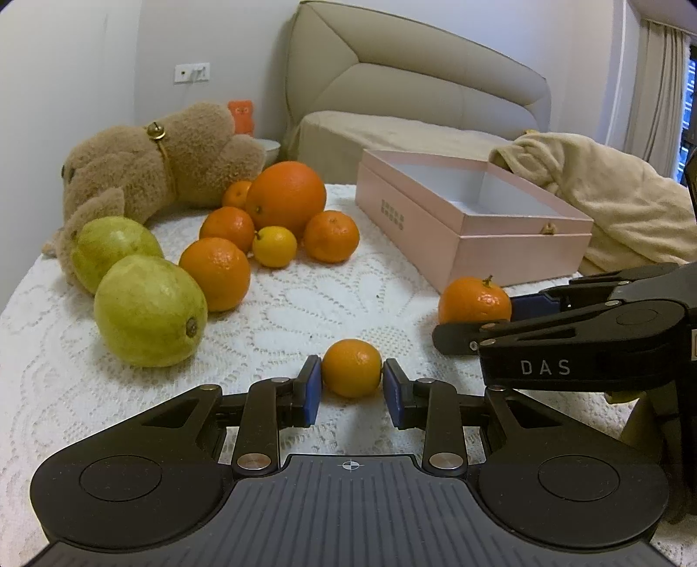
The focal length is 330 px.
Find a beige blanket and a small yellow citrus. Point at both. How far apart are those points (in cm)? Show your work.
Beige blanket: pixel (610, 196), depth ≈ 30.0 cm
Small yellow citrus: pixel (275, 247), depth ≈ 23.4 cm
Gap across the image ≈ 39.4 cm
Depth gap = 30.0 − 23.4 = 6.6 cm
Straight-line distance = √(gap across the image² + depth gap²) = √(39.4² + 6.6²) = 39.9 cm
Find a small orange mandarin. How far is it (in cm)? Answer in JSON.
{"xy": [352, 367], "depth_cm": 14.0}
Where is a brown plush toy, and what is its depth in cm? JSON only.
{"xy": [148, 162], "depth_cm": 23.2}
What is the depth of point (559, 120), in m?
1.908
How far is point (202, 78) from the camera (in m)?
1.194
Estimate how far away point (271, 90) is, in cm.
134.8
